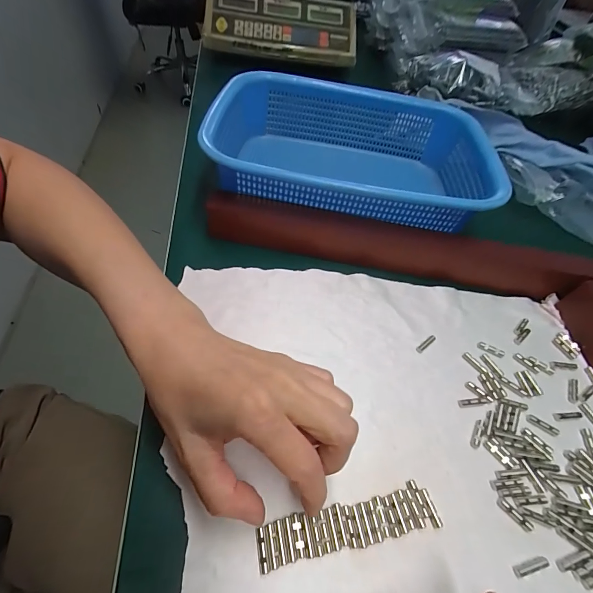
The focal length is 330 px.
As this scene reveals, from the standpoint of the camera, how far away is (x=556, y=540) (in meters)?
0.19

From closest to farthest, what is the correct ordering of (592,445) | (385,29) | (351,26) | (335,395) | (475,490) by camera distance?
(335,395)
(475,490)
(592,445)
(351,26)
(385,29)

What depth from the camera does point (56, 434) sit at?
30.0cm

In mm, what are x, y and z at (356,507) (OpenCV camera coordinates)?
(35, 123, 191)

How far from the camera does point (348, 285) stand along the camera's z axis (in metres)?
0.30

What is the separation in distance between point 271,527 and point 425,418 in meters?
0.12

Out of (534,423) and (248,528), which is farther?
(534,423)

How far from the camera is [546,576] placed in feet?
0.60

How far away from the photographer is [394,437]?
222 millimetres

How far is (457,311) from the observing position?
0.29 m

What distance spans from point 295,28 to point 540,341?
0.61 meters

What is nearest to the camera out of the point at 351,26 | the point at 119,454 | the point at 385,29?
the point at 119,454

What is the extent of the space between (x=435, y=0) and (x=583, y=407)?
648 millimetres

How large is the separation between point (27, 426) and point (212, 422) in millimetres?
269

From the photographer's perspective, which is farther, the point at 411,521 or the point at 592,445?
the point at 592,445

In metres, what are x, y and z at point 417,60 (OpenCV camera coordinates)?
(0.189, -0.369, 0.511)

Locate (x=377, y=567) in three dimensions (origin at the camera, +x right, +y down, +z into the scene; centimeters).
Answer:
(4.4, 14.7, 17.7)

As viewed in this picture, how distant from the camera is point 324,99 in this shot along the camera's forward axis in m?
0.40

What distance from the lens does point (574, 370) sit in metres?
0.27

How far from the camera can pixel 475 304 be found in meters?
0.30

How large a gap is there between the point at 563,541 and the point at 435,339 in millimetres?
140

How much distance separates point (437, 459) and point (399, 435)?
28mm

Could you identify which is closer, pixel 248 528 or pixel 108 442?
pixel 248 528
